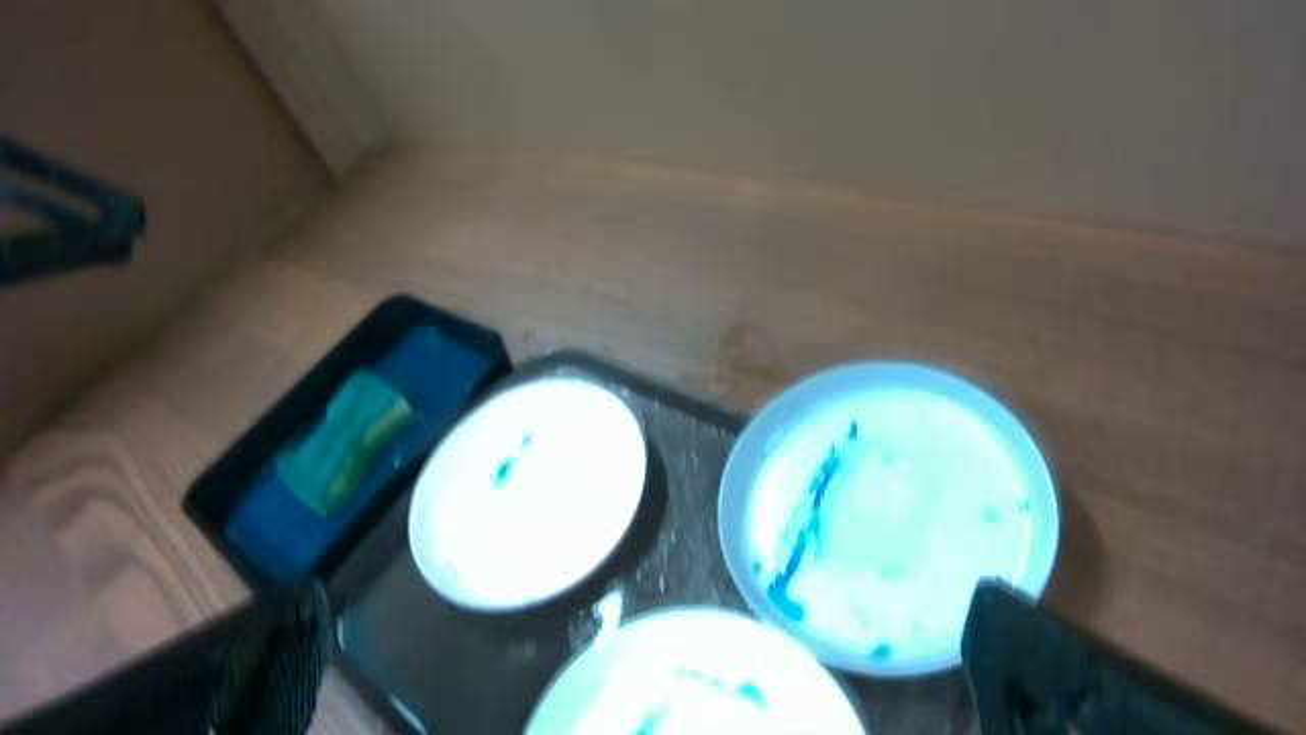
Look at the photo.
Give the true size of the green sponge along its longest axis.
11.3 cm
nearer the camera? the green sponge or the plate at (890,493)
the plate
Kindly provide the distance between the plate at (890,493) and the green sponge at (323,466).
43.5 cm
